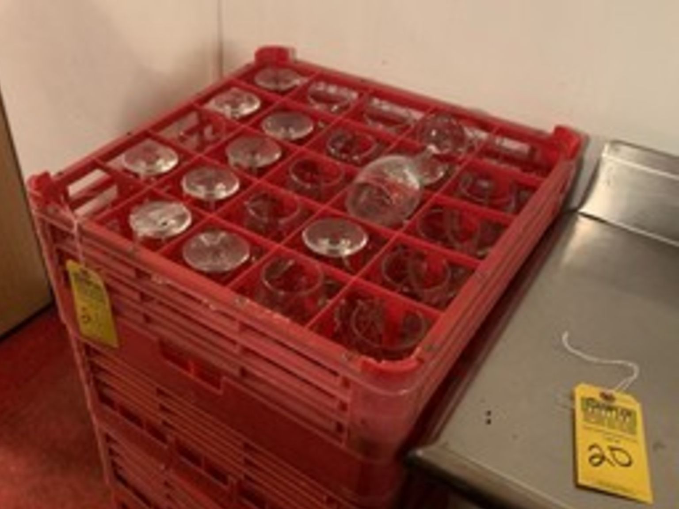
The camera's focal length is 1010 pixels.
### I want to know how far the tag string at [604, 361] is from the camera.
Estimated at 99.5 centimeters.

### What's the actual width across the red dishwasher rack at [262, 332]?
Best guess: 46.8 centimeters.

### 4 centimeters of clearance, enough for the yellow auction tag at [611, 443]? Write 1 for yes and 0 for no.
0

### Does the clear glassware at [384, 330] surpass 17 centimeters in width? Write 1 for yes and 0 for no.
0

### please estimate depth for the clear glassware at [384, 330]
The depth is 98.9 centimeters.

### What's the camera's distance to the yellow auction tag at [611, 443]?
The camera is 91.6 centimeters from the yellow auction tag at [611, 443].

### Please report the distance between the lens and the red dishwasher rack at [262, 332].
It's 91.4 centimeters away.

